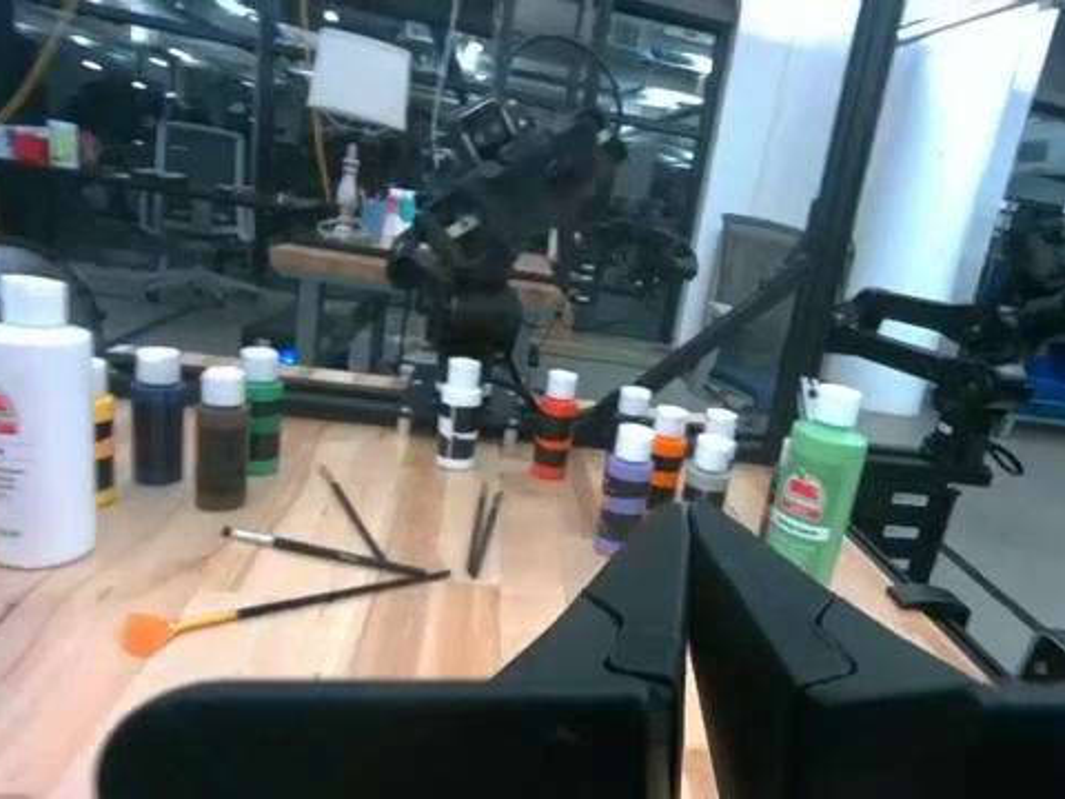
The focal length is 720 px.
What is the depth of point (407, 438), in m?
0.713
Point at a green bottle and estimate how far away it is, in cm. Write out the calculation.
Position in the image: (817, 480)
Opposite edges: (781, 470), (856, 491)
Size in the image = sqrt((856 - 781)^2 + (491 - 470)^2) = 78 px
Physical size: about 5.0 cm
Depth = focal length * physical size / size in the image = 720 * 5.0 / 78 = 46.2 cm
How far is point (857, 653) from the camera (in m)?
0.062
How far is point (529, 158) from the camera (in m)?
0.560
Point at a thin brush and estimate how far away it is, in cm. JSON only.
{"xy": [151, 631], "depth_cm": 37.6}
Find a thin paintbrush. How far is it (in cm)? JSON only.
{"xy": [265, 540], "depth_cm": 48.0}
